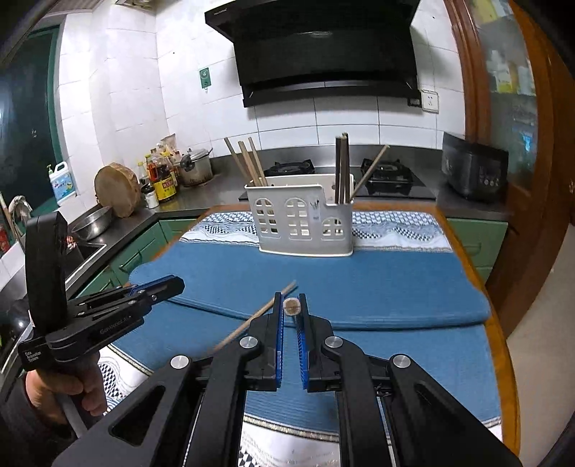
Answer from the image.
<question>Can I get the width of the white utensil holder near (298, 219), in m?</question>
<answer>around 0.18 m</answer>
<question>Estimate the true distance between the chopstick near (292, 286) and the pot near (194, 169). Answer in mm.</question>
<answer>around 1032 mm</answer>
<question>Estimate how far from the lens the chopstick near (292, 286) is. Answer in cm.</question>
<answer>around 36 cm</answer>
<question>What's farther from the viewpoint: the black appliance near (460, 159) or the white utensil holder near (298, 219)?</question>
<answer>the black appliance</answer>
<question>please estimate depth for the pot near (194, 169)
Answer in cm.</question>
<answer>around 111 cm</answer>
